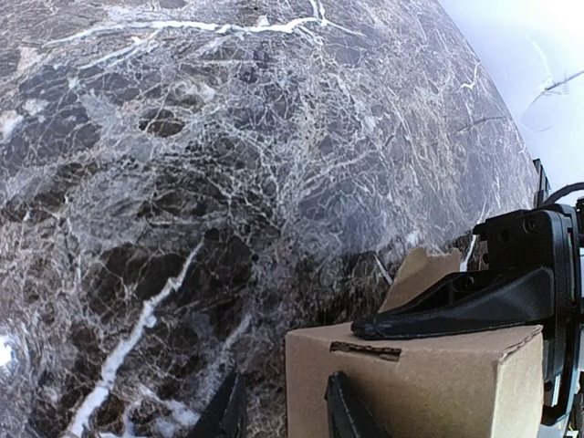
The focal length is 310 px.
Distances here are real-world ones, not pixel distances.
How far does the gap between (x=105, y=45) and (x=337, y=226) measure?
0.486 feet

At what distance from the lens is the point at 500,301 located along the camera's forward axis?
0.287 feet

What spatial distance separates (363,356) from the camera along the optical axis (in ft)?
0.282

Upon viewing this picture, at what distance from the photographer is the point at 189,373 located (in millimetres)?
106

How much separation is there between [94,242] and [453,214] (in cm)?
24.1

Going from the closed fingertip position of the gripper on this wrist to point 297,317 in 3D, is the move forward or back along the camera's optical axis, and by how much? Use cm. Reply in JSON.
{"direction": "forward", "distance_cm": 4.3}

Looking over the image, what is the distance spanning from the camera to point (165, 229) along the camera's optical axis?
116mm

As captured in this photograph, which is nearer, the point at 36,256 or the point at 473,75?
the point at 36,256

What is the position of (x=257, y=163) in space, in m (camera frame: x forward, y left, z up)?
(0.144, 0.012, 0.026)

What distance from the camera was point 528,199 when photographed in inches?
14.40

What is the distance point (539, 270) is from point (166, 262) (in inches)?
5.60

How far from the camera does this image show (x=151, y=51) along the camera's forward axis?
128mm

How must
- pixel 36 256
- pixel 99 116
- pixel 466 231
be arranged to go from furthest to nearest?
pixel 466 231 → pixel 99 116 → pixel 36 256

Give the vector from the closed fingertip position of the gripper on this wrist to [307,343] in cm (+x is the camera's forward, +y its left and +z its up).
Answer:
(2.0, -0.7, 0.7)

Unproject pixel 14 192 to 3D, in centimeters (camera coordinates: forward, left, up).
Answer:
(8.7, 10.1, 1.1)

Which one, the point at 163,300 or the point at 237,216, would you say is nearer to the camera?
the point at 163,300

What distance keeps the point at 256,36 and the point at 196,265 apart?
137mm

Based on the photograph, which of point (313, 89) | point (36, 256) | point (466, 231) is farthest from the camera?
point (466, 231)

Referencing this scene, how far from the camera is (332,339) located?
0.102 meters

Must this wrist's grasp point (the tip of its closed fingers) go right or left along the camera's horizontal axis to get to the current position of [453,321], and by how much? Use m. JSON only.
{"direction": "right", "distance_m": 0.052}

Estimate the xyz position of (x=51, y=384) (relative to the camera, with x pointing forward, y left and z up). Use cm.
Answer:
(7.9, 8.2, -5.8)

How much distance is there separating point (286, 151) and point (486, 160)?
0.271m

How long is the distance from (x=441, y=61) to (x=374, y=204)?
25.7 centimetres

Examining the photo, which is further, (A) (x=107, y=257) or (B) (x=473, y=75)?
(B) (x=473, y=75)

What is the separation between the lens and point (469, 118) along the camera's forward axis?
30.0cm

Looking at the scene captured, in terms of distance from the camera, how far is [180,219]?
0.120 meters

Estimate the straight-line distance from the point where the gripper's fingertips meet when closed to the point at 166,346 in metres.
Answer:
0.048
